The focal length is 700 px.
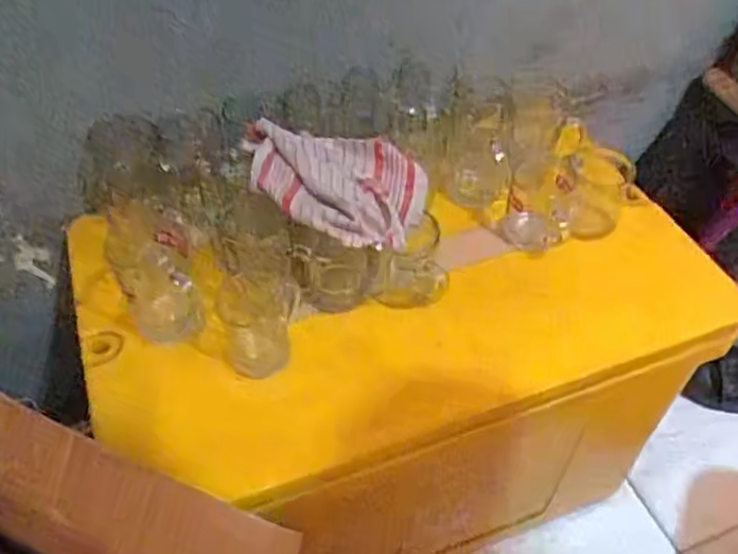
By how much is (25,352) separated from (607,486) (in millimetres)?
872

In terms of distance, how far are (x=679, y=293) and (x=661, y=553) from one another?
0.416 m

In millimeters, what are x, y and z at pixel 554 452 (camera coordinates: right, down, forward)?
(278, 264, 1050)

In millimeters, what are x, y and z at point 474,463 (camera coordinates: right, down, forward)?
(159, 281, 1055)

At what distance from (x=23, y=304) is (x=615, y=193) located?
781mm

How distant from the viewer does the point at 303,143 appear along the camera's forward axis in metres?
0.754

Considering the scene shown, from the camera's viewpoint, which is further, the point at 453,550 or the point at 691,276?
the point at 453,550

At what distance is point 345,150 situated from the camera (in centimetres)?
76.0

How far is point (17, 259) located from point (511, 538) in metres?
0.809

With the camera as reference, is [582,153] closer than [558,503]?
Yes

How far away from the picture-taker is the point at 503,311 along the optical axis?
953mm

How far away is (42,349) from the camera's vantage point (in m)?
0.944

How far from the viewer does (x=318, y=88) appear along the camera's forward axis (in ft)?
2.892

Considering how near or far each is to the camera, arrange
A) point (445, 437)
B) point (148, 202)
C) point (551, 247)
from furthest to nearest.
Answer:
1. point (445, 437)
2. point (551, 247)
3. point (148, 202)

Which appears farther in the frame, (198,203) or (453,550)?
(453,550)

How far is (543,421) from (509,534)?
0.187 meters

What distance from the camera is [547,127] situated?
2.961 feet

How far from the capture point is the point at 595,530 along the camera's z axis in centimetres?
106.6

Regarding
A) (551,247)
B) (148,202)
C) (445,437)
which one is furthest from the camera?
(445,437)

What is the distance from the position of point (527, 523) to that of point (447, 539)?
0.126 meters

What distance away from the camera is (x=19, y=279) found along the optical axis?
36.20 inches

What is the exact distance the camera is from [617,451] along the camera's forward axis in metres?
1.058

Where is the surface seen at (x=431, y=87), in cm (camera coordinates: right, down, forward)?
(7.5, -22.9, 84.3)
